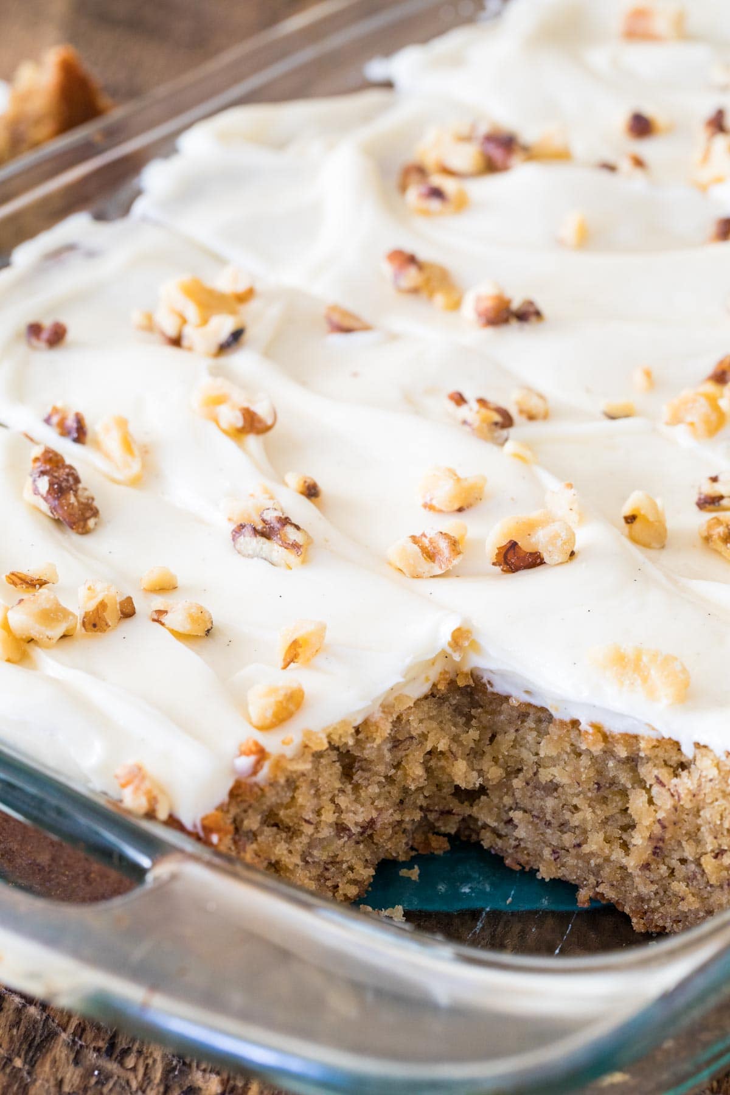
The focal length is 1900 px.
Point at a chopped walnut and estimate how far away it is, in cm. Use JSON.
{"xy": [643, 671], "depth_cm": 29.2}
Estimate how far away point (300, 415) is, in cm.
34.7
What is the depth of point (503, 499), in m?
0.33
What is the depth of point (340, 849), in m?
0.31
